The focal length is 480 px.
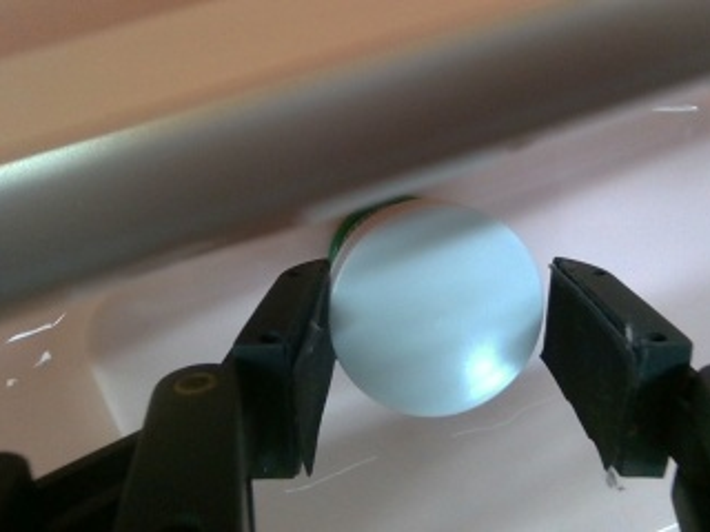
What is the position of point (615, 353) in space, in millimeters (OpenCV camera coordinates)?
(40, 13, 70)

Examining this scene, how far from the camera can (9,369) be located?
0.137m

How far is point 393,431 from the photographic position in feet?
0.484

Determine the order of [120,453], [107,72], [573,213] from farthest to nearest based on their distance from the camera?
1. [573,213]
2. [107,72]
3. [120,453]

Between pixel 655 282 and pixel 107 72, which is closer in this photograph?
pixel 107 72

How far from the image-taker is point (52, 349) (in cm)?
13.7

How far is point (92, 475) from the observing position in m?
0.065

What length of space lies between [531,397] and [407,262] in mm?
93

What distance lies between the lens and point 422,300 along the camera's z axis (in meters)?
0.082

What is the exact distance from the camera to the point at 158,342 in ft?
0.454

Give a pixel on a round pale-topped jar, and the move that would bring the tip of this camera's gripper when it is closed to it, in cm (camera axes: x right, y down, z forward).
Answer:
(435, 309), offset (-0.5, 0.0, -3.0)

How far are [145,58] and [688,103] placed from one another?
0.502ft

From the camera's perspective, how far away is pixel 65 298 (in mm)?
134

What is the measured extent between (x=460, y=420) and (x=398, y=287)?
8.4cm

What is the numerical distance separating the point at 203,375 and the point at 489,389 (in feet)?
0.158

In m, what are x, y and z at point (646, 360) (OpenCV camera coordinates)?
(0.042, 0.014, 0.066)

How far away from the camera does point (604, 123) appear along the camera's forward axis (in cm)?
13.5
